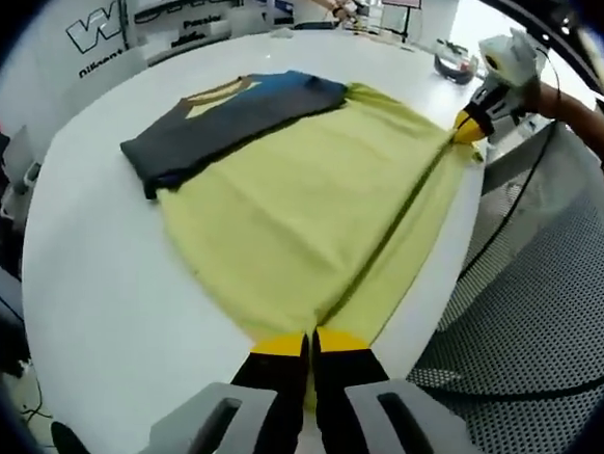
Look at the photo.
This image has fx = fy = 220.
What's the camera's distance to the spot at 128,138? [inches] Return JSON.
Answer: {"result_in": 9.6}
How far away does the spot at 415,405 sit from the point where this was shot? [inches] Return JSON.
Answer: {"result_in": 1.6}
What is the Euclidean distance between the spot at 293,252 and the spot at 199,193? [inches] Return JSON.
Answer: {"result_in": 3.9}
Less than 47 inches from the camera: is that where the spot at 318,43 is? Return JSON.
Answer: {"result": true}
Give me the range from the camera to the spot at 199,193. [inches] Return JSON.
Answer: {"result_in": 6.9}
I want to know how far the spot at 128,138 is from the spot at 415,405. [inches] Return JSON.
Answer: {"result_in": 16.3}
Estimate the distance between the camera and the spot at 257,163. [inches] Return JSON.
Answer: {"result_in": 7.8}
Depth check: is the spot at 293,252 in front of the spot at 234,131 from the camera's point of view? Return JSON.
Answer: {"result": true}
